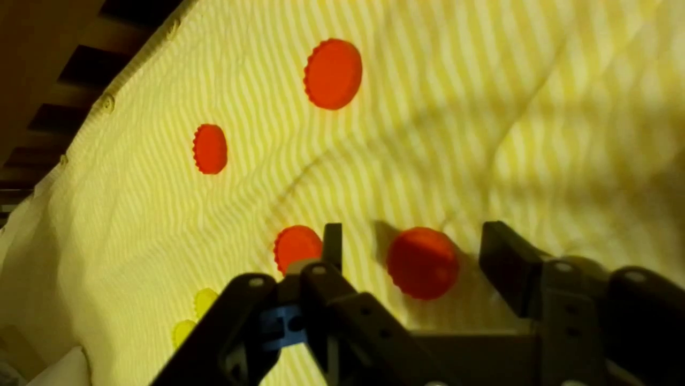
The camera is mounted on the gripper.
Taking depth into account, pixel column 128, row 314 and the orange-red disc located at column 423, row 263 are 0.299 metres apart.
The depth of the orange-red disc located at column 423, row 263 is 0.169 metres.
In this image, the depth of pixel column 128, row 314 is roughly 0.349 metres.
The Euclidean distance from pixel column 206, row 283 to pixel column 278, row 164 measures 0.112 metres.
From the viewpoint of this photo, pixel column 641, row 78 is 0.117 metres away.
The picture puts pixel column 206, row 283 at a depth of 0.272 metres.
